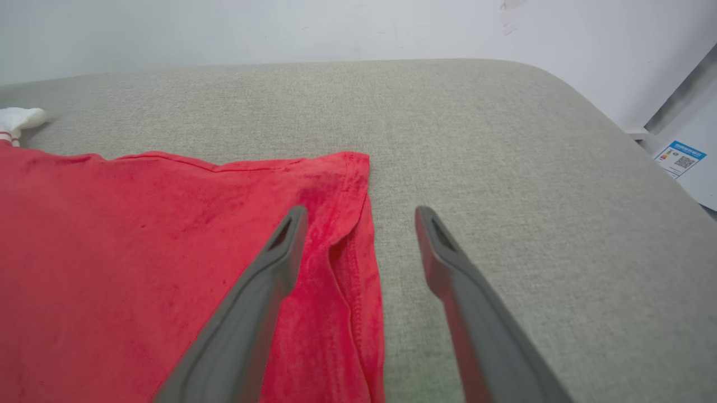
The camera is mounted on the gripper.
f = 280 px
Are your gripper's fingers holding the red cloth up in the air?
No, the red cloth is lying on the grey surface.
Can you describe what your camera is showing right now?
A red cloth lies on a grey textured surface in front of a pale wall, with two dark gripper fingers reaching in from the bottom and a small white item at the left edge.
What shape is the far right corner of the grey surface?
Rounded
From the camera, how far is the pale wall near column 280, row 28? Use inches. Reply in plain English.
18.4 inches or so.
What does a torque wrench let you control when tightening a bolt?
It lets you control how much turning force is applied to the bolt.
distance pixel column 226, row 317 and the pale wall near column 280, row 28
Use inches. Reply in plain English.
Somewhere around 20.7 inches.
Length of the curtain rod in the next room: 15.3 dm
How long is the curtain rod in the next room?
The curtain rod in the next room is 15.3 dm long.
